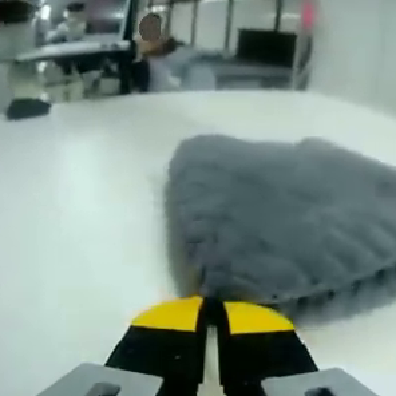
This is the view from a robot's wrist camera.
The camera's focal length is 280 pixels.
Q1. How much more remote from the camera is the spot at (254,74) than the spot at (355,118)?
A1. 170 cm

Q2. I wonder if the spot at (71,149) is further away from the camera than the spot at (308,66). Return a boolean.
A2. false

Q3. Tell me which of the spot at (59,123) and the spot at (364,64) sits nearer to the lens.
A3. the spot at (59,123)

